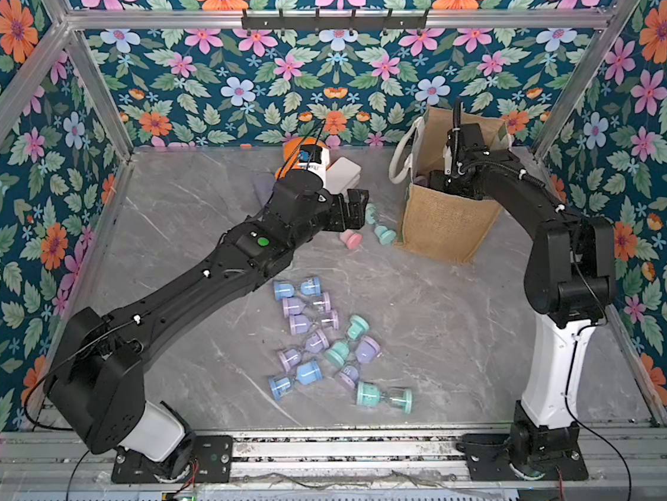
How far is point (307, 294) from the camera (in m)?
0.93
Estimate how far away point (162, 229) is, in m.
1.06
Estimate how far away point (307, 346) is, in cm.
86.2
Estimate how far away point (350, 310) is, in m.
0.93
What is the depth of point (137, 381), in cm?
42.8
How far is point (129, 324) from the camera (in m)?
0.45
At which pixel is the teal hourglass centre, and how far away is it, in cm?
(358, 325), 88.3 cm
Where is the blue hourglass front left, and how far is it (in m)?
(272, 380), 0.807 m
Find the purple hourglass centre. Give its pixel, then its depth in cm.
(289, 357), 83.2 cm
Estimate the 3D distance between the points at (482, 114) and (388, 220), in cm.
40.4
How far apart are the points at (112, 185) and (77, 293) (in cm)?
32.2
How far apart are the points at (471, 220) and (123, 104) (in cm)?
91.4
